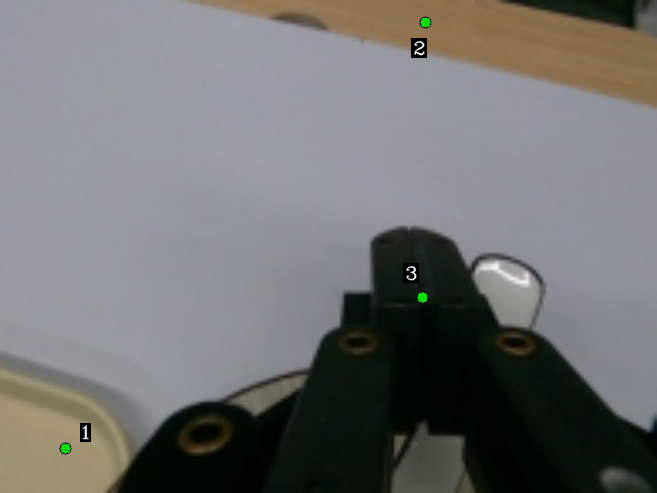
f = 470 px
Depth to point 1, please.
The distance between the lens and point 1 is 17.3 cm.
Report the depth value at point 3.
Along the camera's viewing axis, point 3 is 8.4 cm out.
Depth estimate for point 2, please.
The camera's distance to point 2 comes out to 31.8 cm.
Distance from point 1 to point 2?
The distance separating point 2 and point 1 is roughly 31.2 cm.
